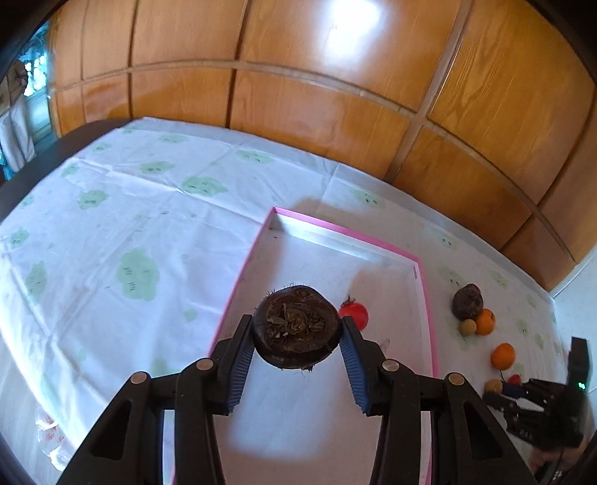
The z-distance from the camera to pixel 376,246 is 25.3 centimetres.
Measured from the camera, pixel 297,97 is 37.1 centimetres away.
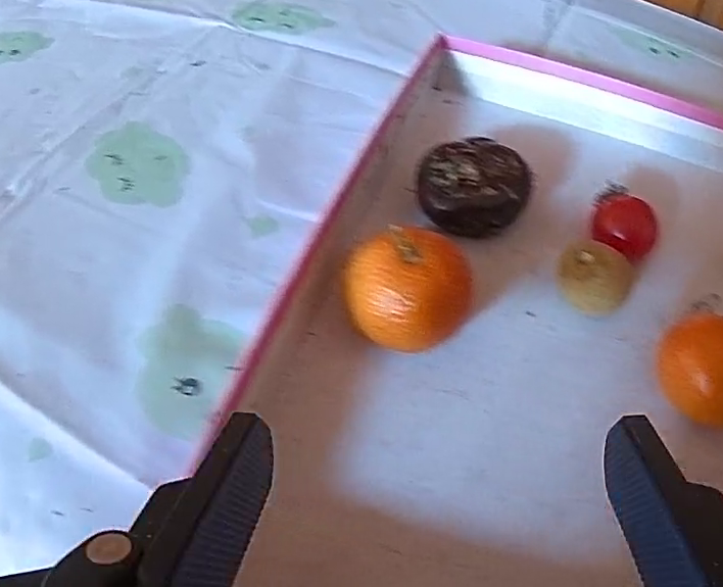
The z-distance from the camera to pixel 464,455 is 18.2 centimetres.
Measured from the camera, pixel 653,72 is 35.9 centimetres away.
